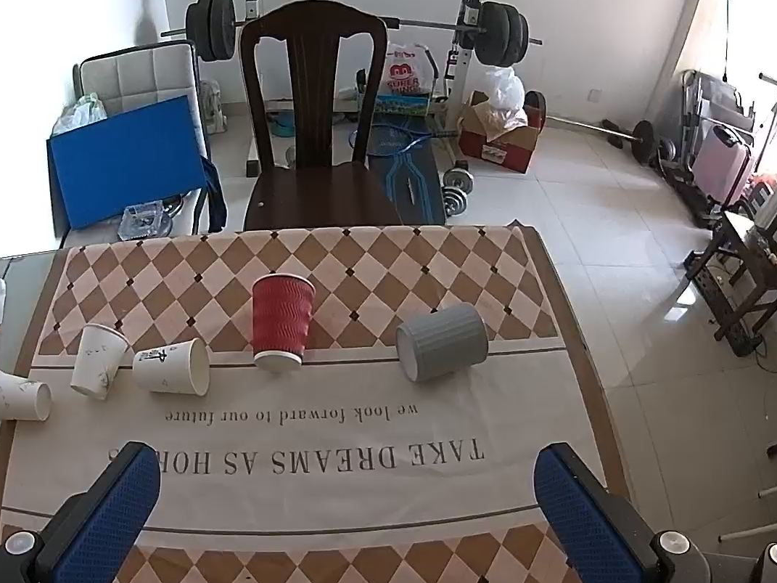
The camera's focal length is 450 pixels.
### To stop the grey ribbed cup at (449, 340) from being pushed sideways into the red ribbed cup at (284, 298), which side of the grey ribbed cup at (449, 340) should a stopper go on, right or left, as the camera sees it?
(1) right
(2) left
2

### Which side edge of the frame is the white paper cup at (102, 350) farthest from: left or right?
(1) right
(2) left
1

